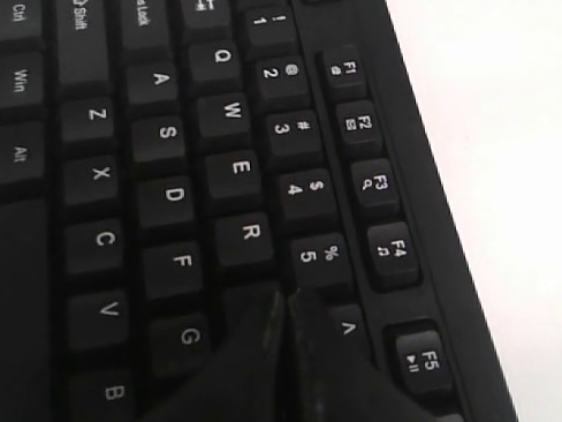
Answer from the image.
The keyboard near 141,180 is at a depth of 15.6 cm.
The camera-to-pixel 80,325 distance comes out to 13.9 cm.
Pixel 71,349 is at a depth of 13.7 cm.
